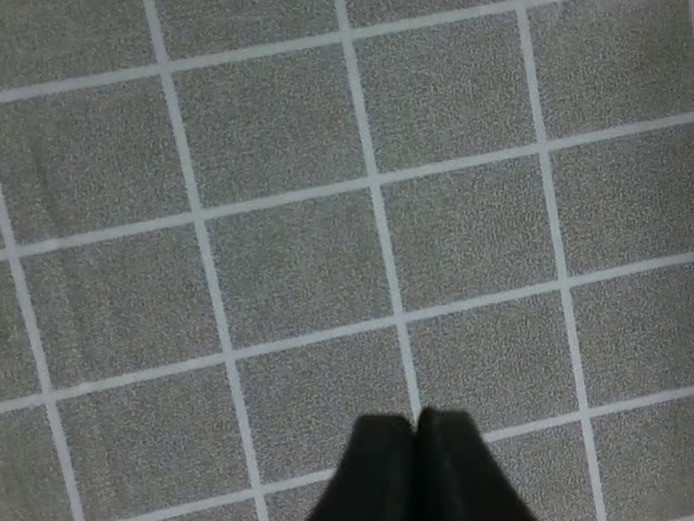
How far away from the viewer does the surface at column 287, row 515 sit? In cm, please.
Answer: 28.9 cm from the camera.
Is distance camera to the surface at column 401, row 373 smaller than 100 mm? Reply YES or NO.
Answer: NO
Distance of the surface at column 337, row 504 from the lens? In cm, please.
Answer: Estimated at 9.3 cm.
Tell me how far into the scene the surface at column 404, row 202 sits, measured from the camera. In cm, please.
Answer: I'd say 27.6 cm.
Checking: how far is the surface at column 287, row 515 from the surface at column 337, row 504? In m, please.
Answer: About 0.202 m.
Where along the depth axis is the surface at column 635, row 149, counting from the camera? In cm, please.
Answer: That's 28.1 cm.
